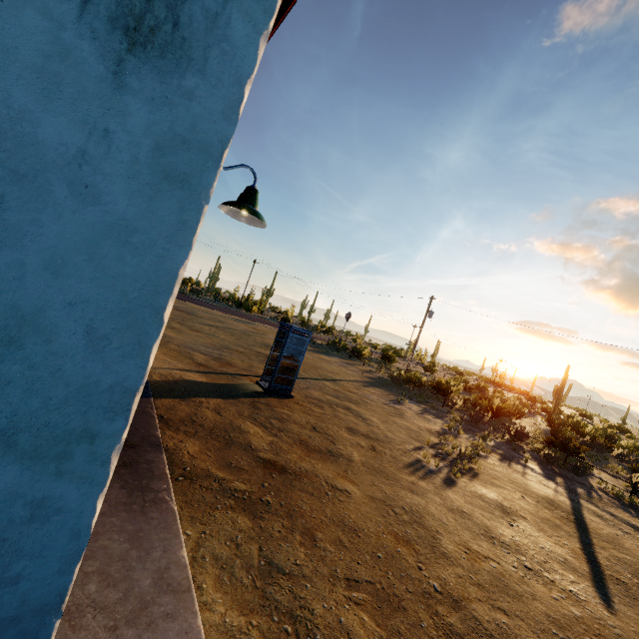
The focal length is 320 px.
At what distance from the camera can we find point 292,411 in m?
10.9

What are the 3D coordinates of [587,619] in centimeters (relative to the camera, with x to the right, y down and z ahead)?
(446, 500, 532)

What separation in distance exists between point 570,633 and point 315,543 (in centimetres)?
410

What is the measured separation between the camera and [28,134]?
1.30 meters

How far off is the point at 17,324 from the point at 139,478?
15.0 ft

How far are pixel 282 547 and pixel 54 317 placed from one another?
458cm

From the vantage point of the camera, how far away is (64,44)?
1306 millimetres

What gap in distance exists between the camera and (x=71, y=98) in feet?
4.42

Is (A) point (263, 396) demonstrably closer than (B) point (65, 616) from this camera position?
No

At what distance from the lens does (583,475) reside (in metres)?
16.3

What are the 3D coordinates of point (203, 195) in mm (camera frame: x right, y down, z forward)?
(-610, -652, 1675)

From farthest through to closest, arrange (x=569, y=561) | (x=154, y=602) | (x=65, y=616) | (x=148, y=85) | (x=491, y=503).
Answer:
1. (x=491, y=503)
2. (x=569, y=561)
3. (x=154, y=602)
4. (x=65, y=616)
5. (x=148, y=85)

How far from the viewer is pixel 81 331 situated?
1.51 metres

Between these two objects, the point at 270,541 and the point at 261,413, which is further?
the point at 261,413

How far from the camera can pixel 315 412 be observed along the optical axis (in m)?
11.8

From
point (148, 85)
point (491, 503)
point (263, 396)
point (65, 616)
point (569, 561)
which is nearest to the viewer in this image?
point (148, 85)

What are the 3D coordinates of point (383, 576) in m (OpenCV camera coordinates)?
(0.95, 3.79, 4.71)

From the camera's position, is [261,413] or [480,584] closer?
[480,584]

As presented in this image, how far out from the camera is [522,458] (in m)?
16.1

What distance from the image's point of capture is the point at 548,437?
2116cm

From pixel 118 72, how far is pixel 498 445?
20.5m

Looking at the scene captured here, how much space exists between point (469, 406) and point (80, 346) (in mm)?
31399

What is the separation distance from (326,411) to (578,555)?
25.9 ft
